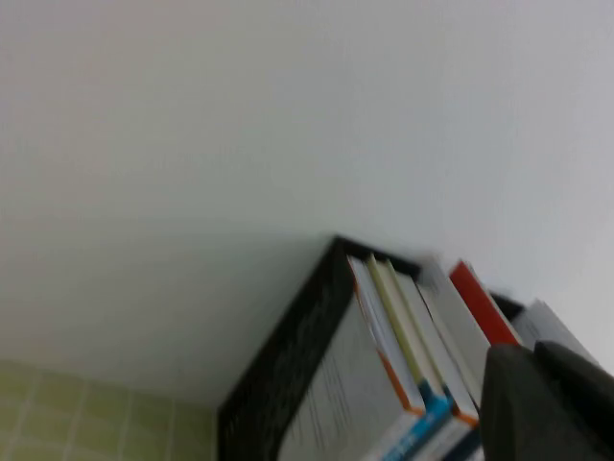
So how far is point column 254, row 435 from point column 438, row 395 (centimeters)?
About 26.0 cm.
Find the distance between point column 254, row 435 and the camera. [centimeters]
The camera is 60.1 cm from point column 254, row 435.
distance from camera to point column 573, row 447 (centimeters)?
Looks like 7.6 cm.
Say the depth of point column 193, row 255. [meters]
The camera is 0.549 m from point column 193, row 255.
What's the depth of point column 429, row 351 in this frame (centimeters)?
I'd say 45.4 cm.
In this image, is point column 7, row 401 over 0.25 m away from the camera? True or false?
true
